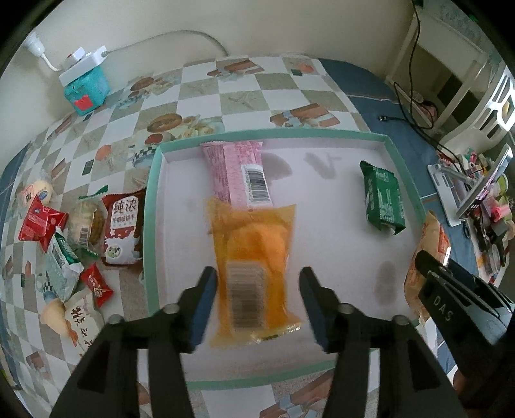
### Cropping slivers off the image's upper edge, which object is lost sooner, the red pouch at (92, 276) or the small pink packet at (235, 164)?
the small pink packet

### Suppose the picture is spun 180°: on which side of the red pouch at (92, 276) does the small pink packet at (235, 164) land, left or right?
left

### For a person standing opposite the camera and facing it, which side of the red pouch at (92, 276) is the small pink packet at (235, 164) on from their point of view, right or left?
left

